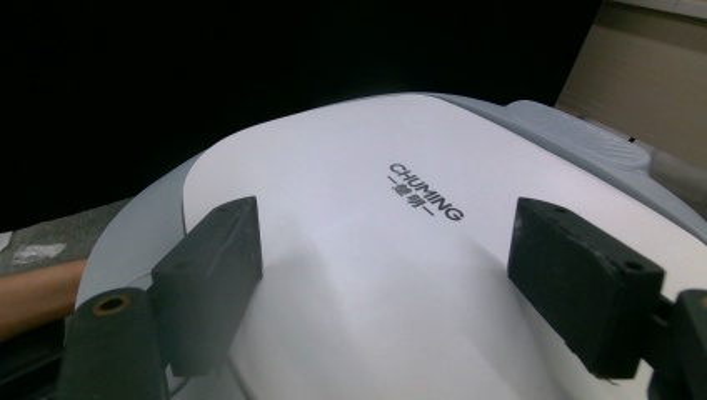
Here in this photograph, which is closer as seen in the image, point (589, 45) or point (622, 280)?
point (622, 280)

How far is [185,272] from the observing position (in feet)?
0.21

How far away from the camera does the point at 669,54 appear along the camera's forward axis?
1246 millimetres

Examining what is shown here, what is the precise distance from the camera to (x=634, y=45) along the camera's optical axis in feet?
4.35

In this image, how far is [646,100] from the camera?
1354 mm

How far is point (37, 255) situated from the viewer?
129.7 cm

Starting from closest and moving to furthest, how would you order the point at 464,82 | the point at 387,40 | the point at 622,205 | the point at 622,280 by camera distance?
the point at 622,280 < the point at 622,205 < the point at 387,40 < the point at 464,82

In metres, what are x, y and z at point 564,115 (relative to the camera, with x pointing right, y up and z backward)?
(0.106, 0.042, -0.180)

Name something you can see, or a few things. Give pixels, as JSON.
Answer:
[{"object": "printed lid", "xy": [350, 200]}]

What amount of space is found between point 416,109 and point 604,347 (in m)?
0.15

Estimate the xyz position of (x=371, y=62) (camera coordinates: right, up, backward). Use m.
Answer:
(0.074, 0.557, -1.472)

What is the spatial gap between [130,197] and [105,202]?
0.09 meters

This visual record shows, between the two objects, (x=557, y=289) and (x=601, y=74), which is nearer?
(x=557, y=289)

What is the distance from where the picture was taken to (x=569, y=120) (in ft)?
0.58

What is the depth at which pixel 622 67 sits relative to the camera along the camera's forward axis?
4.539 ft

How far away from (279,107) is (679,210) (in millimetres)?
1416

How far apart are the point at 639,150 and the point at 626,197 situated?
0.104 feet

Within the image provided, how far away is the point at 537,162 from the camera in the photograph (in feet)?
0.52
